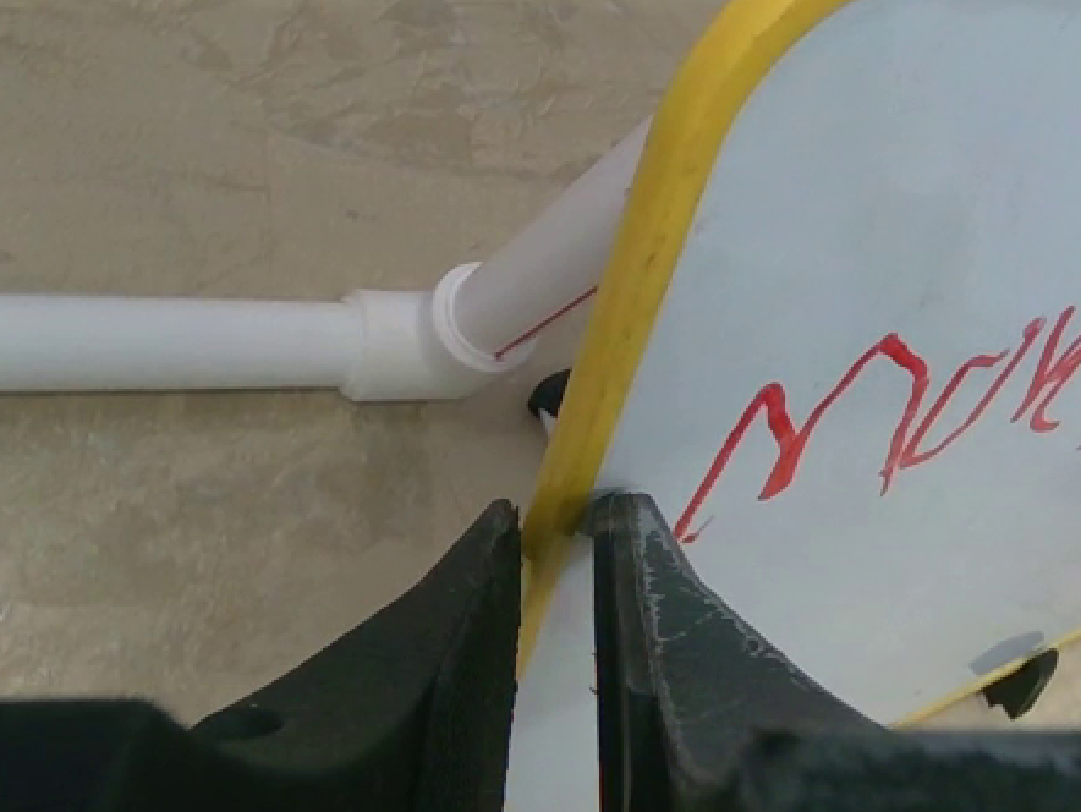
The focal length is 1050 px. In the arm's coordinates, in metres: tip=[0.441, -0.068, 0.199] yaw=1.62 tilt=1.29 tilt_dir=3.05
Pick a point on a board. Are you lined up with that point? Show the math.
Board: at (1077, 157)
Spot straight below the gripper: (573, 511)
Gap right in the image ~ 0.053 m
Gap up in the image ~ 0.045 m
Image right, in the arm's axes = (cos(yaw), sin(yaw)) = (cos(1.62), sin(1.62)) = (-0.049, 0.999)
Image up, in the arm's axes = (-sin(yaw), cos(yaw)) = (-0.999, -0.049)
Move = gap right * image right + gap up * image up = 0.053 * (-0.049, 0.999) + 0.045 * (-0.999, -0.049) = (-0.048, 0.051) m
Goal = tip + move = (0.441, -0.068) + (-0.048, 0.051) = (0.393, -0.017) m
Length of the move = sqrt((-0.048)**2 + 0.051**2) = 0.070 m
Lined up (within 0.02 m)? 0.070 >= 0.02, so no
